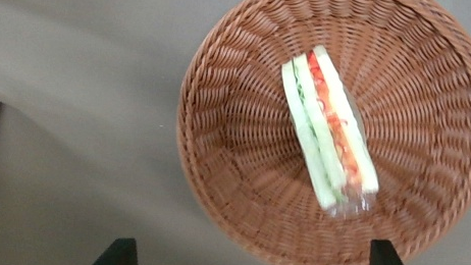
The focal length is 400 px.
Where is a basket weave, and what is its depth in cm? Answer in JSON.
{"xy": [411, 67], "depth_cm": 39.1}
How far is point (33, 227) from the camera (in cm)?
46.1
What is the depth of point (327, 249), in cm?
41.3
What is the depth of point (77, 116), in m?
0.432
